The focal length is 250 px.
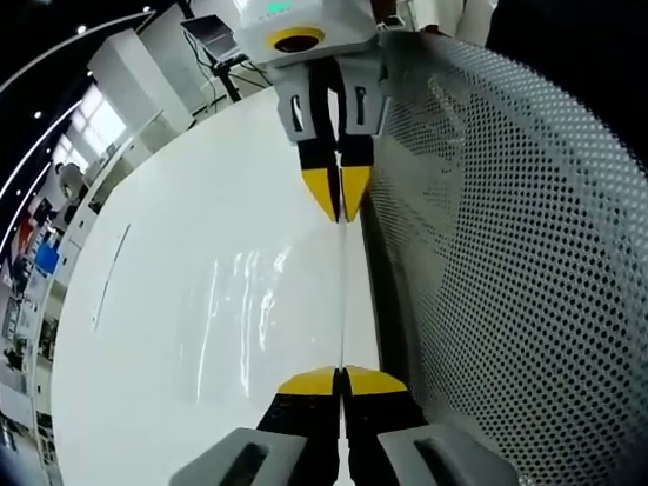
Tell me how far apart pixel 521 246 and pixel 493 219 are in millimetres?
24

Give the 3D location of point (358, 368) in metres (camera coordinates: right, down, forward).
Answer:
(0.015, 0.056, 0.101)

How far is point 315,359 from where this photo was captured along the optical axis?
0.184 metres

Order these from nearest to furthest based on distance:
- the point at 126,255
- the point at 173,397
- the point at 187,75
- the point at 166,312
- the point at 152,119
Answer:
the point at 173,397, the point at 166,312, the point at 126,255, the point at 152,119, the point at 187,75

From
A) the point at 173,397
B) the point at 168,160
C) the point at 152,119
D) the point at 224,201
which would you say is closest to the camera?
the point at 173,397

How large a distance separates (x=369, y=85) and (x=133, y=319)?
43.5 centimetres

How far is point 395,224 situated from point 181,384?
0.284 meters

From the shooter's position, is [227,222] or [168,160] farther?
[168,160]

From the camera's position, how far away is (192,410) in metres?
0.190

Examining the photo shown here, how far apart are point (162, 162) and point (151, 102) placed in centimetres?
346.2

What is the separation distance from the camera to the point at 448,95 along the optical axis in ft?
0.440

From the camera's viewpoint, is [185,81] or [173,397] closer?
[173,397]

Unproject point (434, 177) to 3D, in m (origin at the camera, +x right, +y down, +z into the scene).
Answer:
(0.081, -0.049, 0.167)

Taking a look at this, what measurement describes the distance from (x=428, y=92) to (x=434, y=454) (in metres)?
0.209

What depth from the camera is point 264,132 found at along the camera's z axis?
45.7cm

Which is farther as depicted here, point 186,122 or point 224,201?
point 186,122

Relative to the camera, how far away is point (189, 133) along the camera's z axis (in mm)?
734

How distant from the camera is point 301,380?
8.7 cm

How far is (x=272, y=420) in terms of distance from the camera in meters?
0.060

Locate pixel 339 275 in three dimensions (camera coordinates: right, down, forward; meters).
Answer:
(0.013, 0.029, 0.220)

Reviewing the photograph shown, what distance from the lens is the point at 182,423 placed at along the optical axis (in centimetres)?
18.3

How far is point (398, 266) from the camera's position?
21.6 centimetres

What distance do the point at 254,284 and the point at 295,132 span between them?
0.511ft
